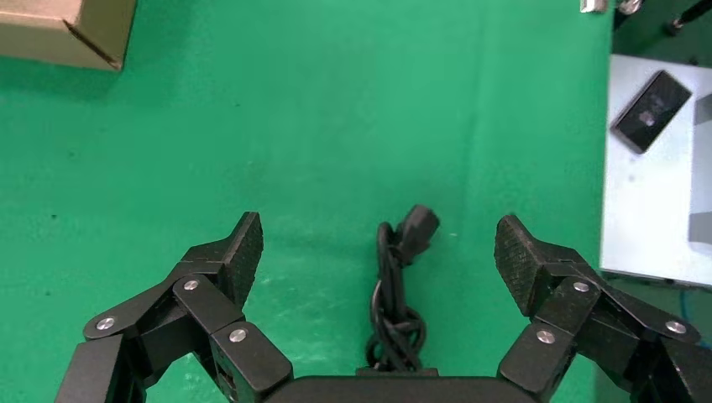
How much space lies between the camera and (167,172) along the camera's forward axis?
0.876 ft

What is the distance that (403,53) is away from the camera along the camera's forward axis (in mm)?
284

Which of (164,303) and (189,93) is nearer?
(164,303)

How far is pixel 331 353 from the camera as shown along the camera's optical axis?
0.861 ft

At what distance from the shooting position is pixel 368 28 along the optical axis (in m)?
0.285

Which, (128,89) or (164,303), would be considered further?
(128,89)

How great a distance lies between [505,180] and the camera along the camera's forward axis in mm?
279

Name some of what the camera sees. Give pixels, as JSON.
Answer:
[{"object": "power cord", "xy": [396, 295]}]

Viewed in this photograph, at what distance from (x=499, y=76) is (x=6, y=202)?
377mm

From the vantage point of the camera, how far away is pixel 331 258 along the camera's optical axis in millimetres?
269

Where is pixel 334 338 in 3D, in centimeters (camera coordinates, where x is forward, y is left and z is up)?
(26.4, 1.6, -9.6)

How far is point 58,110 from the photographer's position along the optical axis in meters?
0.267

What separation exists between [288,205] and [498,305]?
174 mm

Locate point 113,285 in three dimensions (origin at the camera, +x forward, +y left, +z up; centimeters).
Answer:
(25.6, 17.2, -5.6)

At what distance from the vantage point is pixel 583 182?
282 mm

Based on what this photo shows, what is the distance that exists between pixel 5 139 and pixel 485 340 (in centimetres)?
37.9

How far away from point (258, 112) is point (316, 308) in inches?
6.00
